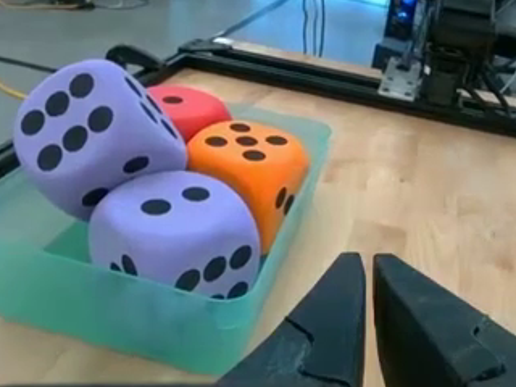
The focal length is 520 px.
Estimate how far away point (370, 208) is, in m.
0.501
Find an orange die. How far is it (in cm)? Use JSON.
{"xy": [252, 165], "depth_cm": 37.4}
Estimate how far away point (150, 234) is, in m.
0.289
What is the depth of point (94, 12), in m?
3.707
